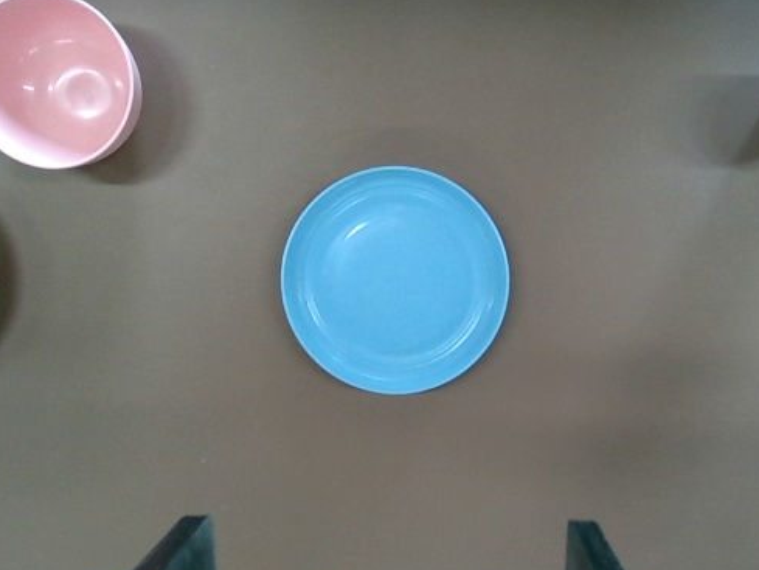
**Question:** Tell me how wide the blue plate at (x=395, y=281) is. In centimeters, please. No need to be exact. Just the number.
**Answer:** 20

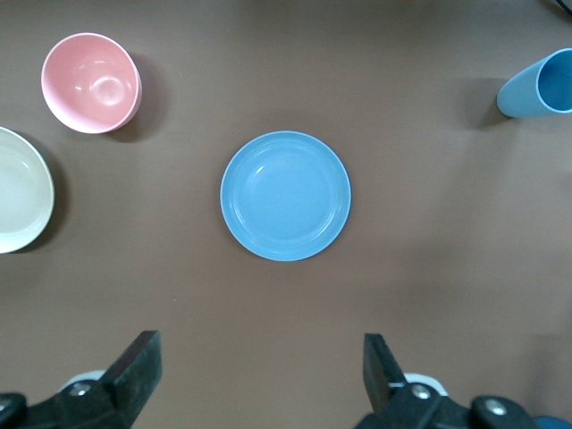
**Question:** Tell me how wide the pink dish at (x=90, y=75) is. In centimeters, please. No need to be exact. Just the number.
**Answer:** 13

